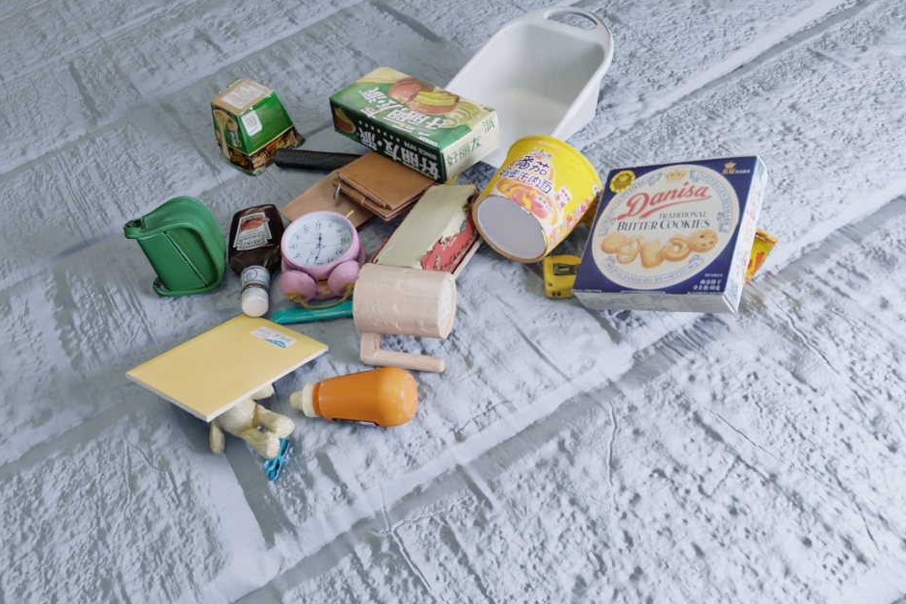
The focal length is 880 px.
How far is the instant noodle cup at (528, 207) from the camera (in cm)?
110.9
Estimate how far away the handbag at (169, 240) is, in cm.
122.6
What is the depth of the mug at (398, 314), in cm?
104.8
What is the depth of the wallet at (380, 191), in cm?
124.0
